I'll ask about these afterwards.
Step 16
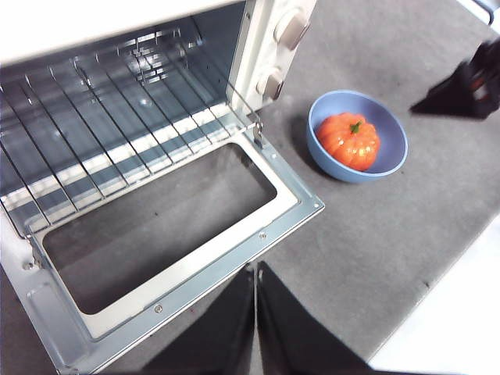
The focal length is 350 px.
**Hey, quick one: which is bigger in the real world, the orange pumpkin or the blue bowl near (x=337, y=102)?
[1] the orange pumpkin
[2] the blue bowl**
[2]

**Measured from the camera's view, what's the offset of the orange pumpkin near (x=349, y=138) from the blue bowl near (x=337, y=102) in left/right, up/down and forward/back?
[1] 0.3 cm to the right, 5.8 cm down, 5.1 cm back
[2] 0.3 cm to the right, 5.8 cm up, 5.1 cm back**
[1]

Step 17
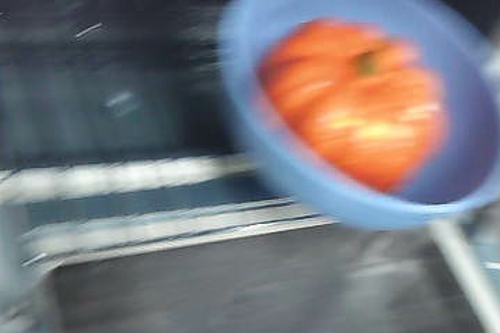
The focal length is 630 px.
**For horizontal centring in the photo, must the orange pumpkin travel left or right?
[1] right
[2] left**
[2]

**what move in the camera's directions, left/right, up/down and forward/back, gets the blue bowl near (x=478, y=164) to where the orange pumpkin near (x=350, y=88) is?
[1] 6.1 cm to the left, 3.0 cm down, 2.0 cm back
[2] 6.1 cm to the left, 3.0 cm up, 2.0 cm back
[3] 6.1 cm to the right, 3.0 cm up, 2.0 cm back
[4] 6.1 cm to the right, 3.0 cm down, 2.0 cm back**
[2]

